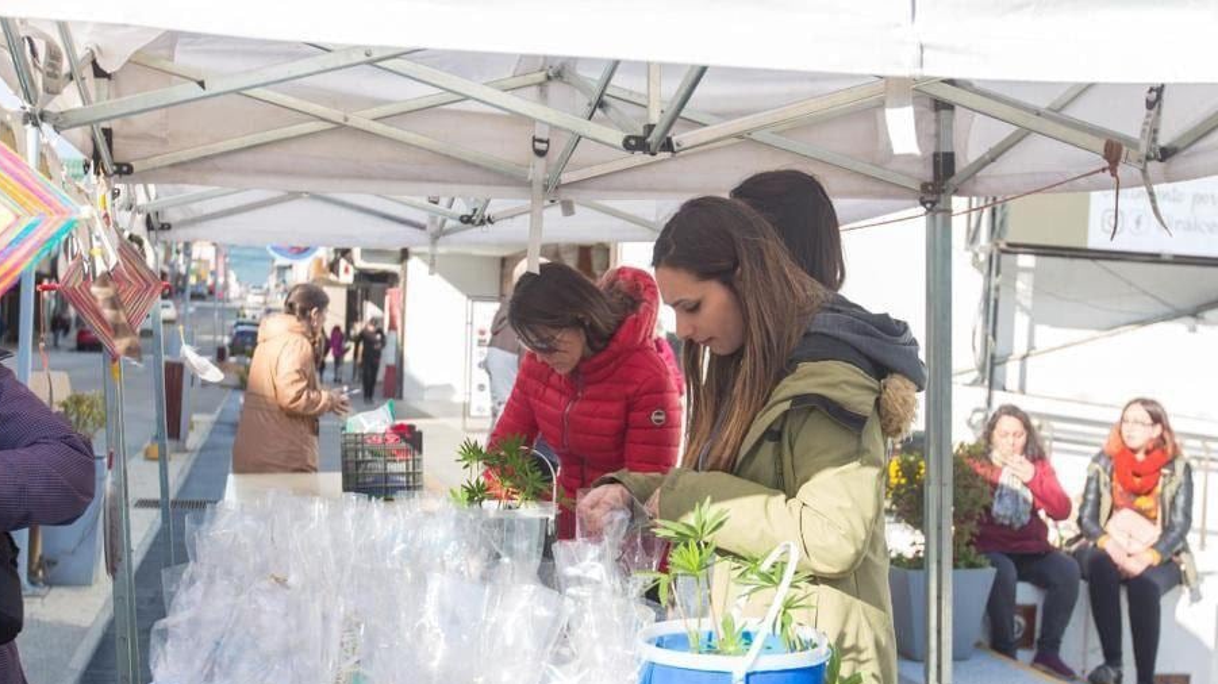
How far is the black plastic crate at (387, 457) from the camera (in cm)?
464.5
